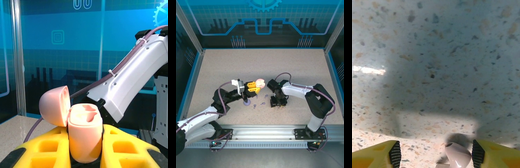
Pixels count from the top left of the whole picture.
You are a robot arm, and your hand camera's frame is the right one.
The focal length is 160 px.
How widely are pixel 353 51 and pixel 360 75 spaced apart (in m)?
0.012

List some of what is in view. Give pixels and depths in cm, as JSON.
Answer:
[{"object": "pale pink earbud", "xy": [456, 157], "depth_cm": 8.8}]

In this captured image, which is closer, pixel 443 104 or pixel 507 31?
pixel 507 31

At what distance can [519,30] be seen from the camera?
0.207 ft

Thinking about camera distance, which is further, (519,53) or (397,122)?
(397,122)

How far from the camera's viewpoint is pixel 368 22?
0.066m

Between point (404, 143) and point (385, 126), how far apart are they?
1.7 centimetres

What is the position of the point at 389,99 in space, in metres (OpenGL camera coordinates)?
(-0.026, -0.008, -0.085)

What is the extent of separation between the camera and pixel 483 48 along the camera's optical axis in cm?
6.8

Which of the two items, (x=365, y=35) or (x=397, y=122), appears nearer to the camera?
(x=365, y=35)

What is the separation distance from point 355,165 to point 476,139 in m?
0.063

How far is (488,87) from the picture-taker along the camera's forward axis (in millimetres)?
77

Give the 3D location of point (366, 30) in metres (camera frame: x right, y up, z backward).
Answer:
(-0.030, 0.023, -0.068)

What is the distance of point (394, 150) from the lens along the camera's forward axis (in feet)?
0.269

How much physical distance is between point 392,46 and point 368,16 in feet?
0.048

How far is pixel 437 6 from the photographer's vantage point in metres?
0.061

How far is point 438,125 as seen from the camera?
3.61 inches

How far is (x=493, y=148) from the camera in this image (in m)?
0.077
